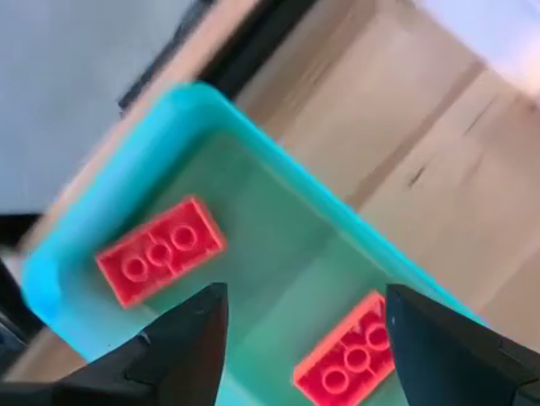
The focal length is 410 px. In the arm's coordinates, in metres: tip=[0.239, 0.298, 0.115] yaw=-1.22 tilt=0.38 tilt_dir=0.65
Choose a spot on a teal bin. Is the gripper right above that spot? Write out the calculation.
Teal bin: at (305, 260)
Spot straight below the gripper: (320, 269)
Error right in the picture ≈ -0.009 m
Error up in the picture ≈ 0.005 m
Picture right, in the arm's axes = (cos(yaw), sin(yaw)) = (cos(-1.22), sin(-1.22)) = (0.344, -0.939)
Picture up, in the arm's axes = (-sin(yaw), cos(yaw)) = (0.939, 0.344)
Move = error right × picture right + error up × picture up = -0.009 × (0.344, -0.939) + 0.005 × (0.939, 0.344) = (0.002, 0.010) m
Goal = tip + move = (0.239, 0.298) + (0.002, 0.010) = (0.241, 0.308) m
Length of the move = √(0.002² + 0.010²) = 0.010 m
Lined up (within 0.02 m)? 0.010 < 0.02, so yes
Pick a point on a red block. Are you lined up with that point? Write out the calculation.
Red block: at (178, 241)
Spot straight below the gripper: (320, 269)
Error right in the picture ≈ -0.076 m
Error up in the picture ≈ 0.016 m
Picture right, in the arm's axes = (cos(yaw), sin(yaw)) = (cos(-1.22), sin(-1.22)) = (0.344, -0.939)
Picture up, in the arm's axes = (-sin(yaw), cos(yaw)) = (0.939, 0.344)
Move = error right × picture right + error up × picture up = -0.076 × (0.344, -0.939) + 0.016 × (0.939, 0.344) = (-0.011, 0.077) m
Goal = tip + move = (0.239, 0.298) + (-0.011, 0.077) = (0.228, 0.375) m
Length of the move = √((-0.011)² + 0.077²) = 0.078 m
Lined up (within 0.02 m)? 0.078 ≥ 0.02, so no
